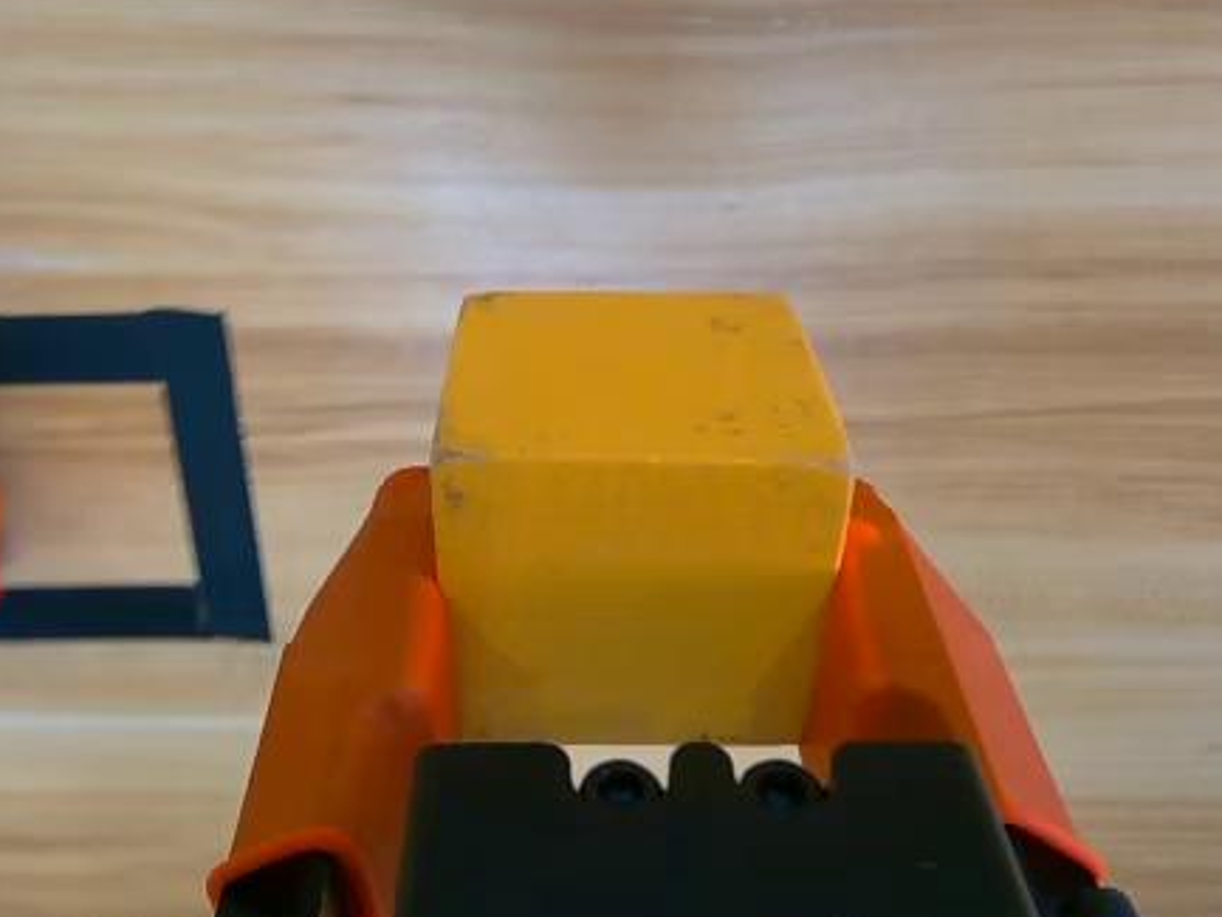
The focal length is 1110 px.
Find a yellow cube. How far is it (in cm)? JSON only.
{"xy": [642, 461], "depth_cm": 11.2}
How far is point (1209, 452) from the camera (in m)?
0.292
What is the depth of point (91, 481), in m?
0.305
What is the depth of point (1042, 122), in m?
0.257
